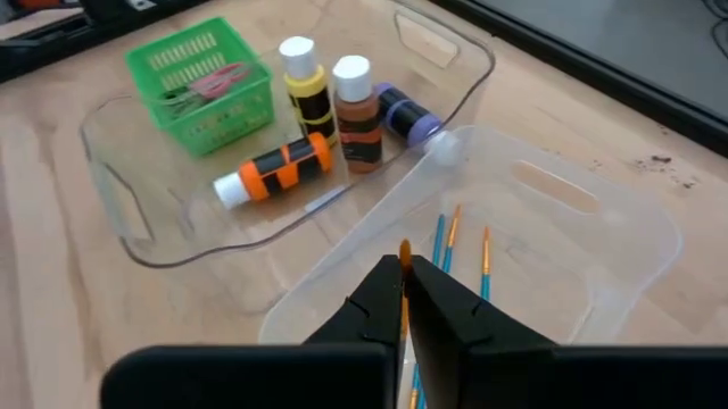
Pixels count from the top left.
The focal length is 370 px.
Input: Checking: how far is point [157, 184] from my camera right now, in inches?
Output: 14.0
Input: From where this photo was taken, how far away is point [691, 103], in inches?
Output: 12.5
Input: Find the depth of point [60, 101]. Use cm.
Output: 45.4
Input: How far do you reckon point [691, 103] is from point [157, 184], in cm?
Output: 49.3
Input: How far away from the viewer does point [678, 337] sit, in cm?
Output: 23.2
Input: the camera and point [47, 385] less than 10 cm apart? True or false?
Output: false
